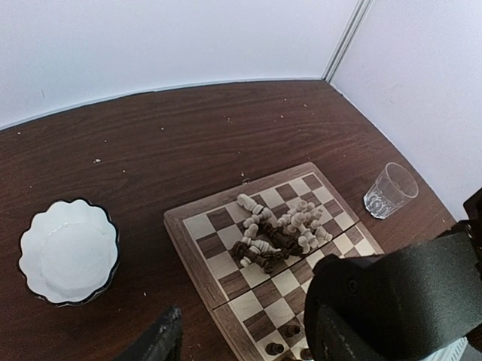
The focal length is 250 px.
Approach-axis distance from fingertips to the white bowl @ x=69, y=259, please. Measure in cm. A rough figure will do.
14 centimetres

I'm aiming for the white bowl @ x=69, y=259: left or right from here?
Left

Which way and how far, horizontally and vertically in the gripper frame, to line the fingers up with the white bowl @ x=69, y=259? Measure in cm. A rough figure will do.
23 centimetres left, then 11 centimetres down

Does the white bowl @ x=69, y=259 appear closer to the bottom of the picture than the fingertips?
No

